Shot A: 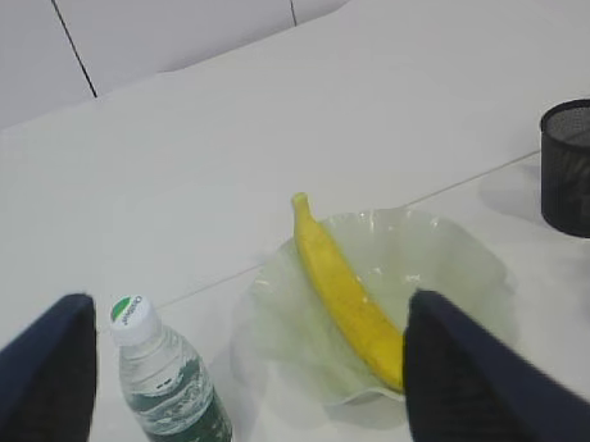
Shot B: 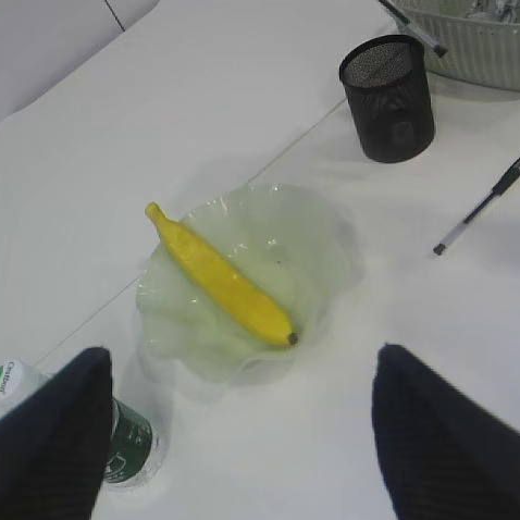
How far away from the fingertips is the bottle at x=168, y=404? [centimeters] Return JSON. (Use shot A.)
{"answer_cm": 33.5}
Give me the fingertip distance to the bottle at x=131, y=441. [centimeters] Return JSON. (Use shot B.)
{"answer_cm": 35.4}
